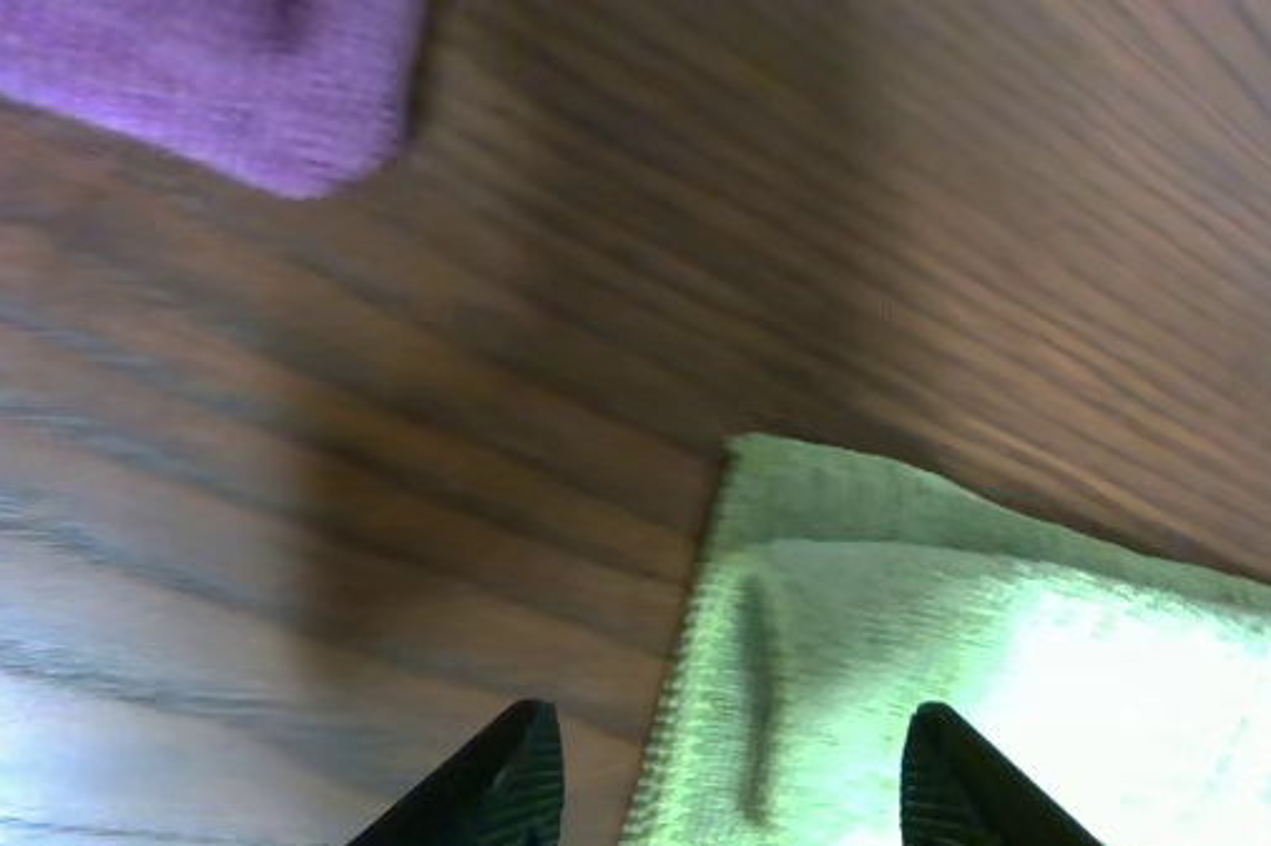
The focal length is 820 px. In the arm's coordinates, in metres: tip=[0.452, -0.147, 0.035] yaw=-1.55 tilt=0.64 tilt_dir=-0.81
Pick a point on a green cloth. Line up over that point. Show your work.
Green cloth: at (1267, 741)
Spot straight below the gripper: (591, 649)
Error right in the image ≈ 0.178 m
Error up in the image ≈ -0.045 m
Image right, in the arm's axes = (cos(yaw), sin(yaw)) = (cos(-1.55), sin(-1.55)) = (0.021, -1.000)
Image up, in the arm's axes = (-sin(yaw), cos(yaw)) = (1.000, 0.021)
Move = error right · image right + error up · image up = 0.178 · (0.021, -1.000) + (-0.045) · (1.000, 0.021) = (-0.041, -0.179) m
New position = tip + move = (0.452, -0.147) + (-0.041, -0.179) = (0.411, -0.326) m
Distance to move = √((-0.041)² + (-0.179)²) = 0.184 m
Lined up before the move (within 0.02 m)? 0.184 ≥ 0.02, so no
